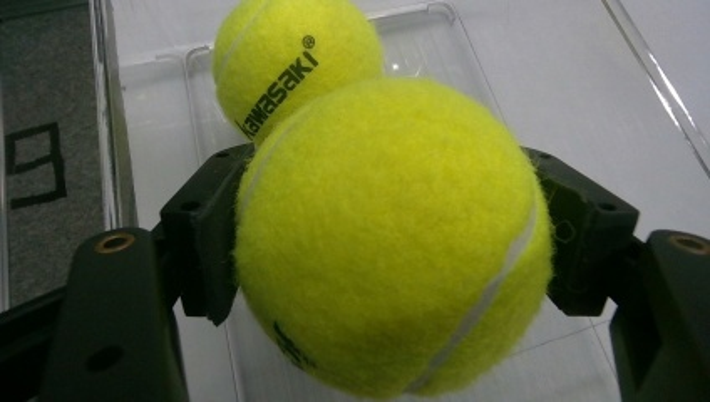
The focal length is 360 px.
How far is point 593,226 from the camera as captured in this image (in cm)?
7.5

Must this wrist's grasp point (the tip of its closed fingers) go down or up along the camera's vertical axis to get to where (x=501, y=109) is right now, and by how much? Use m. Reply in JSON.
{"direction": "up", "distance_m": 0.042}

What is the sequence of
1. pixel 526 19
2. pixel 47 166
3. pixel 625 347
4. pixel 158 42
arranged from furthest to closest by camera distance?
pixel 47 166
pixel 526 19
pixel 158 42
pixel 625 347

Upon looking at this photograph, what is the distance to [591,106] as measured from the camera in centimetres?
19.0

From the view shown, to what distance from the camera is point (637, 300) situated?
0.226ft

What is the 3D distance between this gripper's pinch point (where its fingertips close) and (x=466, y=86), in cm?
11.3

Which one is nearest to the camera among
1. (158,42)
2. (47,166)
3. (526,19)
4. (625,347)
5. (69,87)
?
(625,347)

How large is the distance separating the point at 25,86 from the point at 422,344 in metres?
1.28

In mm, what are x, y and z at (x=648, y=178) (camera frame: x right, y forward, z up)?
(146, 179, 11)

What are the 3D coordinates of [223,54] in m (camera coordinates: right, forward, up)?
(-0.039, 0.106, 0.043)

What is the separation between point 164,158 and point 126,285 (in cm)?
12.1

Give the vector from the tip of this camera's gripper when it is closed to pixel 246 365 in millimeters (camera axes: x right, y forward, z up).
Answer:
(-48, 37, -70)

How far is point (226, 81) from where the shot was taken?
0.351 feet

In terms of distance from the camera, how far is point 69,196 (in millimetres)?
858

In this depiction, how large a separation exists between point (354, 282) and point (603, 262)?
6.1cm

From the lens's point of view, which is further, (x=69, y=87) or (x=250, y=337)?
(x=69, y=87)

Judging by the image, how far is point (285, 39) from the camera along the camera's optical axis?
0.10 meters

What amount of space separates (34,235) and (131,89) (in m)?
0.92

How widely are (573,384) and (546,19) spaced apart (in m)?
0.19

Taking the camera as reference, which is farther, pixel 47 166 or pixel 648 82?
pixel 47 166

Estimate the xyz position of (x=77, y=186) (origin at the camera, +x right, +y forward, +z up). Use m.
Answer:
(-0.666, 0.866, 0.035)

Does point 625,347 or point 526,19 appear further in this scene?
point 526,19

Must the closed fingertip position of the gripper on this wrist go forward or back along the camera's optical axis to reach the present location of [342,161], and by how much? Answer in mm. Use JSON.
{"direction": "back", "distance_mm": 57}

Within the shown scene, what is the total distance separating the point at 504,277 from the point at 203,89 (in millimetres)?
172

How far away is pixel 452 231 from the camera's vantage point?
0.05 m

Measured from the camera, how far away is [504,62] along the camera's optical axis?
0.643 feet

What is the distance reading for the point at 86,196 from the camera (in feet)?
2.82
